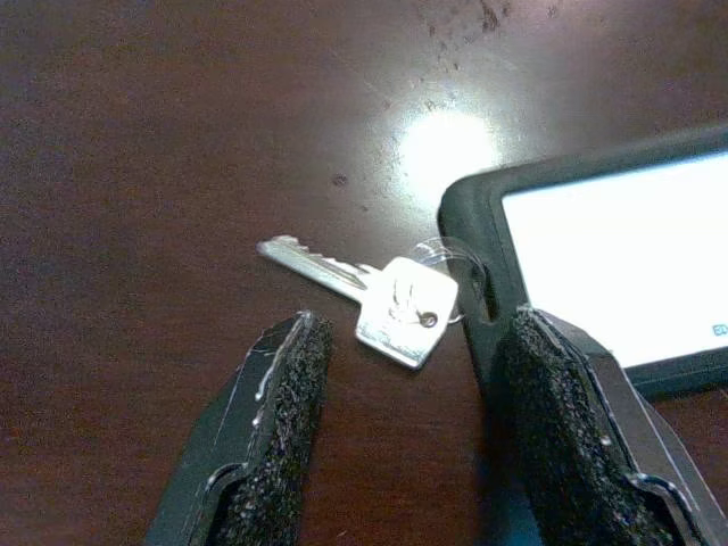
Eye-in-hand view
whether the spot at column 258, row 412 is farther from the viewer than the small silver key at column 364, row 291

Nope

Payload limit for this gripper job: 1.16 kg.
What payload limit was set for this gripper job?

The payload limit is 1.16 kg.

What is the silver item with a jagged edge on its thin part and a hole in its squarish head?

It is a key.

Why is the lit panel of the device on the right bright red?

The lit panel isn't red; it is mostly white.

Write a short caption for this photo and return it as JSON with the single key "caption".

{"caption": "A silver key on a dark brown surface beside a black-framed device, with gripper fingers in the foreground"}

